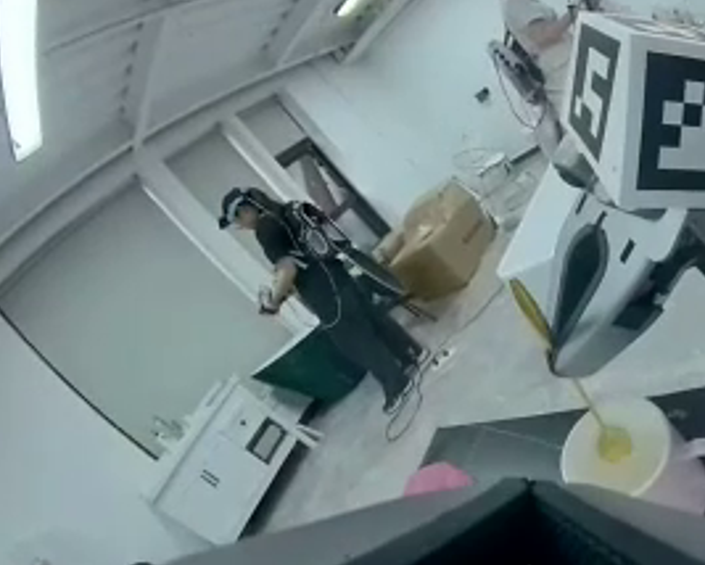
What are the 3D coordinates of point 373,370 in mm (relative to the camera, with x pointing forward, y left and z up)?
(2393, -109, -519)

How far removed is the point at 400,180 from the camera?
489.0 cm

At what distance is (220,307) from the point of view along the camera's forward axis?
3.574m

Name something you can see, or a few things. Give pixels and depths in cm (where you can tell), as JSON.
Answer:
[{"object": "cup", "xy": [624, 450], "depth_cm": 19.7}, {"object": "spoon", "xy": [579, 399]}]

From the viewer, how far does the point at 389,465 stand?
204.3 cm

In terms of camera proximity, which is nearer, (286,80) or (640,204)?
(640,204)

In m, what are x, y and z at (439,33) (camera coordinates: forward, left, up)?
(3.995, -0.757, 2.750)

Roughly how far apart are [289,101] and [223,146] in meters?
0.960

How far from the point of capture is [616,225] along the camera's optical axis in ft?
0.561

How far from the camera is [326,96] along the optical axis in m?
4.637

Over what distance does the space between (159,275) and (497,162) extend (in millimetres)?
3376

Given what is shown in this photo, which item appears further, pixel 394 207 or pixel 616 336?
pixel 394 207

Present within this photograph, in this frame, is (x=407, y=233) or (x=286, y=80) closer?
(x=407, y=233)

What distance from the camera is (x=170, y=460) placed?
257.3 cm

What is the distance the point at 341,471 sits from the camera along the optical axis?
7.927 feet

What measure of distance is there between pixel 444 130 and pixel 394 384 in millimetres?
3437

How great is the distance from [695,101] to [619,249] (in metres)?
0.084

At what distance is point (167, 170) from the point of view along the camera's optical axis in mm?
3530
